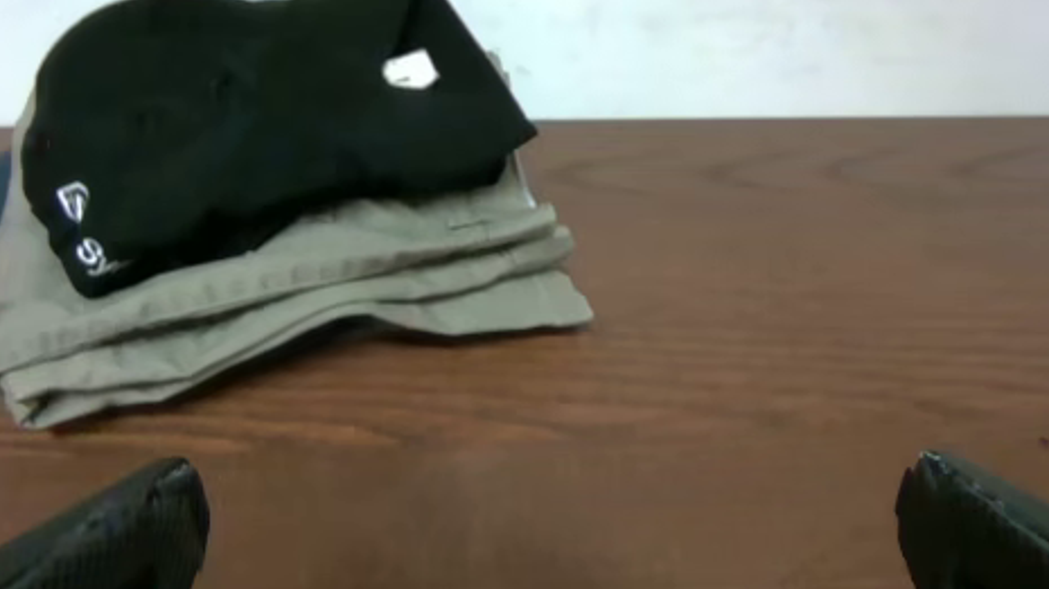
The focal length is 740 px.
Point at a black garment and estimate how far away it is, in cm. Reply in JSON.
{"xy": [226, 120], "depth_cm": 33.3}
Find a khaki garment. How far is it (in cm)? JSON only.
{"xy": [438, 267], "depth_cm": 35.6}
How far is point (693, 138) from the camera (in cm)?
59.1
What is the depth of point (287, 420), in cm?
32.4
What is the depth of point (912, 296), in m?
0.413
